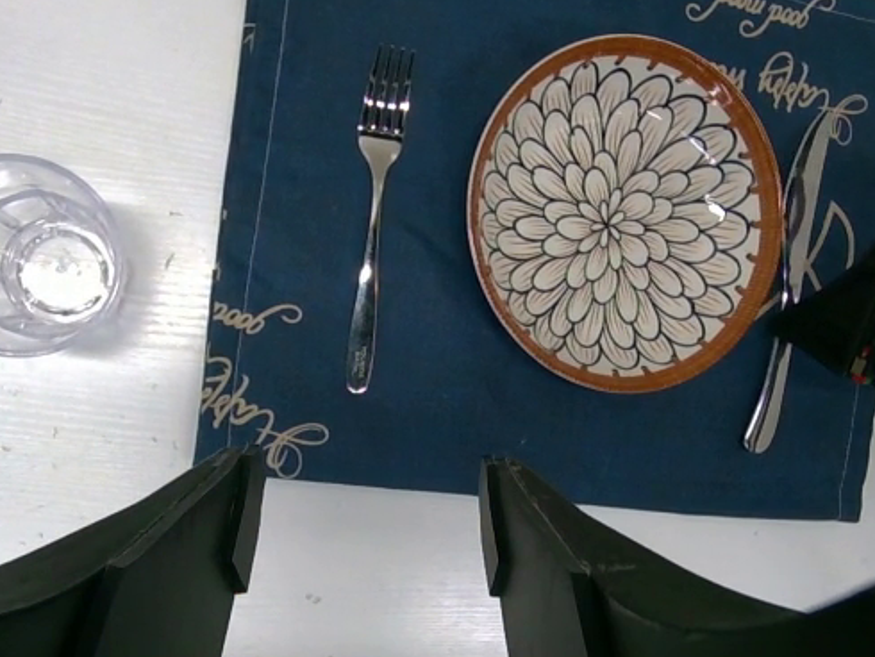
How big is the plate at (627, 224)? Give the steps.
True size ≈ 20.6 cm
Edges: (625, 36), (625, 391)
Apparent size = 391 − 36 = 355 px
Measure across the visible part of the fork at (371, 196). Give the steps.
True size ≈ 19.1 cm
Edges: (346, 378), (393, 49)
Apparent size = √((393 − 346)² + (378 − 49)²) = 332 px
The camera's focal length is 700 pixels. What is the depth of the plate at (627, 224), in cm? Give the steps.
Distance = focal length × true size ÷ apparent size = 700 × 20.6 ÷ 355 = 40.6 cm
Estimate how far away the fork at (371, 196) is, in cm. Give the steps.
Distance = focal length × true size ÷ apparent size = 700 × 19.1 ÷ 332 = 40.3 cm
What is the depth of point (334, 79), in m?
0.396
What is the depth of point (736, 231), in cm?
44.3
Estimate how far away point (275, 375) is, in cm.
40.1
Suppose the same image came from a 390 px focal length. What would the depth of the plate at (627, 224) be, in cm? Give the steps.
Distance = focal length × true size ÷ apparent size = 390 × 20.6 ÷ 355 = 22.6 cm
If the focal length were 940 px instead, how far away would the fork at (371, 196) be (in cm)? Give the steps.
Distance = focal length × true size ÷ apparent size = 940 × 19.1 ÷ 332 = 54.1 cm
